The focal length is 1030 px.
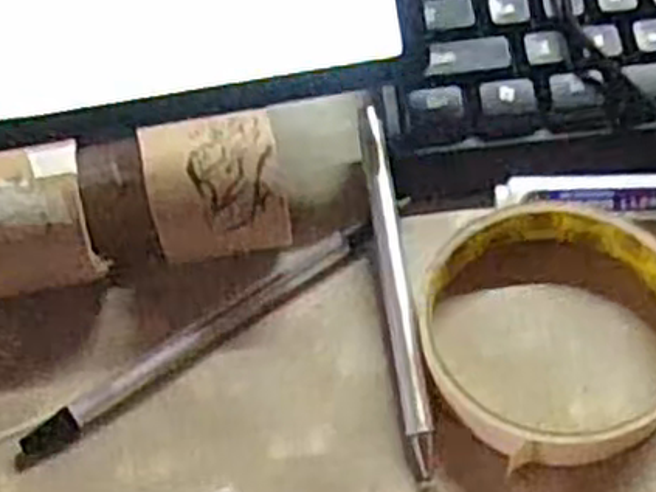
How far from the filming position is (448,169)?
1.115 ft

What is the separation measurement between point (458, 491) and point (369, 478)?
0.026 m

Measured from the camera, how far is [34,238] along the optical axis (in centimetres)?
30.4

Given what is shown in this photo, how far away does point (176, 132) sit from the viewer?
0.312 meters

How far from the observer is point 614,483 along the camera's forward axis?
0.294m

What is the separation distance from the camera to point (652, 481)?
11.55 inches

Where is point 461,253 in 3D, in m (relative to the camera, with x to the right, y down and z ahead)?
(0.042, 0.002, 0.323)

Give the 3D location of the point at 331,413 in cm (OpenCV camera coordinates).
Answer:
(0.1, 5.0, 31.0)

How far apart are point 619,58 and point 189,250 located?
0.513 feet

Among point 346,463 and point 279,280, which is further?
point 279,280

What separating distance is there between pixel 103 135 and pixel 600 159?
16.4 cm

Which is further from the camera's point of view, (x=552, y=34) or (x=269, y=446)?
(x=552, y=34)

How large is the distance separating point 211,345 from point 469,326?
81 millimetres

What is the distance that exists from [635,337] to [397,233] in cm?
8.2

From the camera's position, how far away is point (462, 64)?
34.6 cm

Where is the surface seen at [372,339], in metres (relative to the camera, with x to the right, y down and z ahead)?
(0.014, 0.029, 0.321)

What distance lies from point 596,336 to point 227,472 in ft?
0.399

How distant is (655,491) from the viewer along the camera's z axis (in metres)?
0.292

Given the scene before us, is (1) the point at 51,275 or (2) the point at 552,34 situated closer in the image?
(1) the point at 51,275

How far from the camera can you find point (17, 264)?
0.304 m

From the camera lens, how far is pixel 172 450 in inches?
12.10
